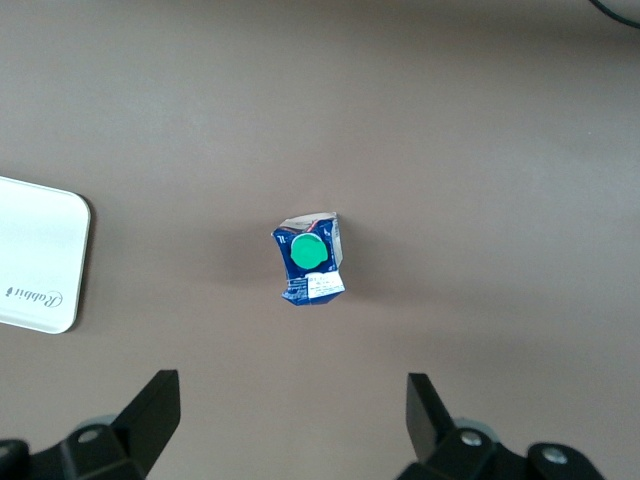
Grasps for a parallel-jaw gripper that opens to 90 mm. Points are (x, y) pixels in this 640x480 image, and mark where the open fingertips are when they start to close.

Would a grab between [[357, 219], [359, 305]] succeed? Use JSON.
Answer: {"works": false, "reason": "misses"}

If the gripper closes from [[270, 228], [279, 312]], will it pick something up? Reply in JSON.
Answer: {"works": false, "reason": "slips"}

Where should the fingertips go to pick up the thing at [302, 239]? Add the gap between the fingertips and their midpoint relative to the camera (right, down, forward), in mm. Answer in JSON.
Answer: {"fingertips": [[276, 268], [346, 258]], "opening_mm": 72, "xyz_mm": [-12, 22, 396]}

